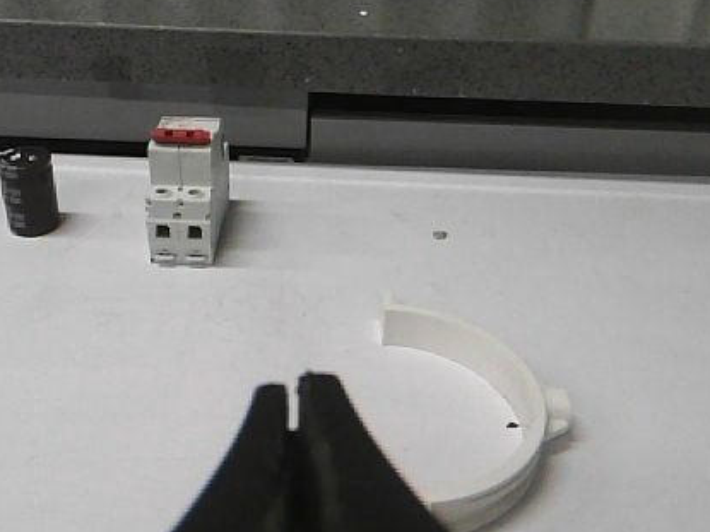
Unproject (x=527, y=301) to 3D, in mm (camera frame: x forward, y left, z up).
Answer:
(459, -91, -19)

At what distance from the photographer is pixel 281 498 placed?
0.09 m

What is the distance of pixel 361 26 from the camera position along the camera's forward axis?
53.7cm

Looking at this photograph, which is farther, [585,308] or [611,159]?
[611,159]

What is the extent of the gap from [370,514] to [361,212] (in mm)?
452

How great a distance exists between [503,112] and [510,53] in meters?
0.06

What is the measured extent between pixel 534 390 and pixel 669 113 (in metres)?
0.30

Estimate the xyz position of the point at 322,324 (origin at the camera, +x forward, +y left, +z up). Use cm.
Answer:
(43.1, 1.7, -3.0)

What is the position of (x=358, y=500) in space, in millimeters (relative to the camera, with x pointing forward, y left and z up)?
(84, 0, -23)

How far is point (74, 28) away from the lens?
0.51 meters

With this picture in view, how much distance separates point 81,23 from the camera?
51.6 centimetres

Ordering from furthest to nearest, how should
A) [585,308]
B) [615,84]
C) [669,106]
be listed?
[669,106]
[615,84]
[585,308]

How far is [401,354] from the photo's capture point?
415 mm

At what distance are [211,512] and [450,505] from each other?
24.6cm

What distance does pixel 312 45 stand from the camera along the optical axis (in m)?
0.52

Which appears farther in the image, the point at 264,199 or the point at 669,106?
the point at 669,106

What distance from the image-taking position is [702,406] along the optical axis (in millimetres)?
397

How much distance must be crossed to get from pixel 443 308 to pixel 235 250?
12.5 centimetres

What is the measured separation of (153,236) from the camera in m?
0.46

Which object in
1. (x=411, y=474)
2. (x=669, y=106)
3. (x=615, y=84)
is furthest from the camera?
(x=669, y=106)

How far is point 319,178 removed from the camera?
0.57m

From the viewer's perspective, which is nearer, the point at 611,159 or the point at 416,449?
the point at 416,449

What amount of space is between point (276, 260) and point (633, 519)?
22.7cm
